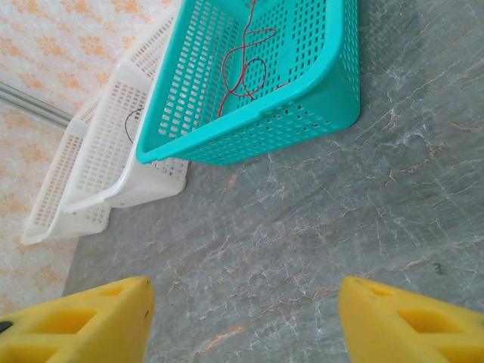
(1) What forward advance puts the fingertips level with the teal basket at (314,47) (cm)? Answer in a sentence.
Solution: The approach depth from the fingertips to the teal basket at (314,47) is about 31.2cm.
(2) How far sideways must you move the gripper to be aligned with the teal basket at (314,47) (cm)? Answer in a sentence.
Solution: To be in line with the teal basket at (314,47), the fingertips should slide 8.2cm right.
(3) wrist view, how much up or down to line the jaws with the teal basket at (314,47) (cm)? Answer in a sentence.
Solution: The gripper's vertical error to the teal basket at (314,47), expressed in its own frame, is 6.0cm up.
